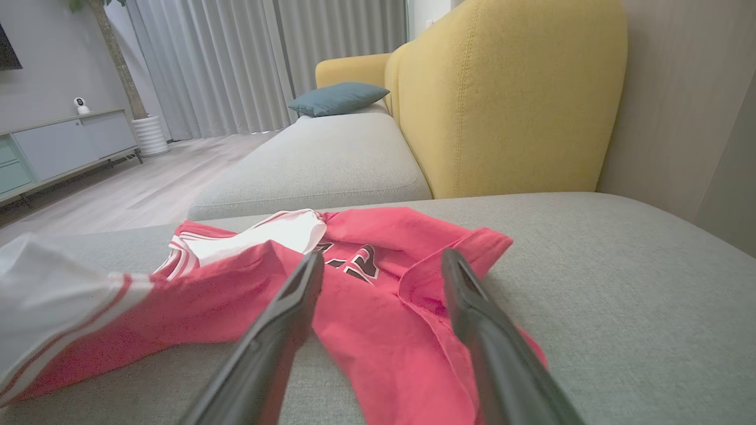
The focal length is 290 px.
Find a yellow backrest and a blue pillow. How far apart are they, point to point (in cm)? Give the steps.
Yellow backrest: at (505, 78), depth ~ 46.1 cm
Blue pillow: at (337, 99), depth ~ 158.1 cm
Difference in the image plane ~ 65.3 cm
Depth difference = 158.1 - 46.1 = 112.0 cm
Total distance = sqrt(difference in the image plane**2 + depth difference**2) = sqrt(65.3**2 + 112.0**2) = 129.6 cm
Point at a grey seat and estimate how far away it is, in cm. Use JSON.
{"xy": [626, 288], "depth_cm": 23.9}
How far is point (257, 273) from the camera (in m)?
0.23
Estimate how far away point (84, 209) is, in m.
1.69
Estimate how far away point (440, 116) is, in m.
0.56
